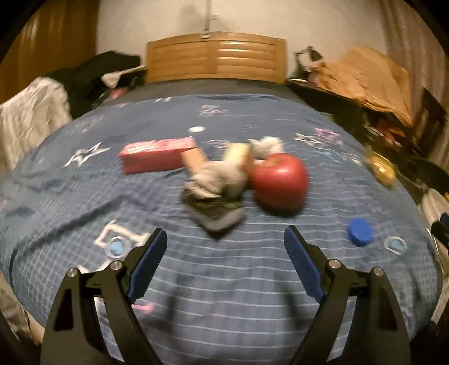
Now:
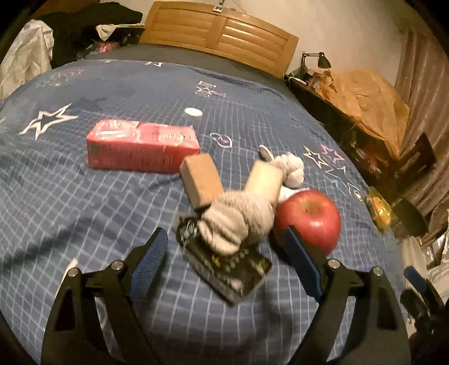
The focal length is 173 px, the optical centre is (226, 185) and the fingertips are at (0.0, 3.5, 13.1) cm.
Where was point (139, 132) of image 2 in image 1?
[154, 145]
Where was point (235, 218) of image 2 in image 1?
[211, 176]
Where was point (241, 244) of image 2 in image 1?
[221, 194]
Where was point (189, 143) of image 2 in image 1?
[189, 145]
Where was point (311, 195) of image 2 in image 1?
[275, 156]
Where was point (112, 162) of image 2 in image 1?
[138, 167]
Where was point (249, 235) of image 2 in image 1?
[227, 187]
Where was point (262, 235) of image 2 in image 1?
[236, 187]
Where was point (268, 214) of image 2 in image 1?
[239, 172]
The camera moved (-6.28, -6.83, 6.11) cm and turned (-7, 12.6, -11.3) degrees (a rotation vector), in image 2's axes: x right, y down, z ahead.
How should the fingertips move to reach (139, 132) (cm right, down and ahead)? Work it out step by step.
In image 1: (154, 145)
Lens distortion: significant, but it mostly cancels in the depth
Without the rotation = (154, 145) rotated by (7, -12.6, 11.3) degrees = (113, 95)
Disparity in y = 95 - 132 = -37 px
Pixels from centre = 95 - 185 = -90 px
Depth = (focal length × move down - pixels from centre × move ahead) / disparity = (173 × (-6.83) - (-90) × 6.11) / (-37) = (-1181.59 - (-549.9)) / (-37) = -631.69 / (-37) = 17.1 cm
Right of the camera ≈ -10.0 cm
Down from the camera ≈ -6.0 cm
Offset = (right, down, depth) - fingertips = (-10.0, -6.0, 17.1) - (0.0, 3.5, 13.1) = (-10.0, -9.5, 4.0) cm
Between the fingers? no
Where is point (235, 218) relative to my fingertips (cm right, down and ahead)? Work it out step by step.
In image 1: (211, 176)
Lens distortion: small
Without the rotation = (211, 176) rotated by (7, -12.6, 11.3) degrees = (175, 147)
Disparity in y = 147 - 218 = -71 px
Pixels from centre = 147 - 185 = -38 px
Depth = (focal length × move down - pixels from centre × move ahead) / disparity = (173 × (-6.83) - (-38) × 6.11) / (-71) = (-1181.59 - (-232.18)) / (-71) = -949.41 / (-71) = 13.4 cm
Right of the camera = (x - centre x) × depth / focal length = (235 - 226) × 13.4 / 173 = 0.7 cm
Down from the camera = (y - centre y) × depth / focal length = (218 - 185) × 13.4 / 173 = 2.6 cm
Offset = (right, down, depth) - fingertips = (0.7, 2.6, 13.4) - (0.0, 3.5, 13.1) = (0.7, -0.9, 0.3) cm
Between the fingers? maybe
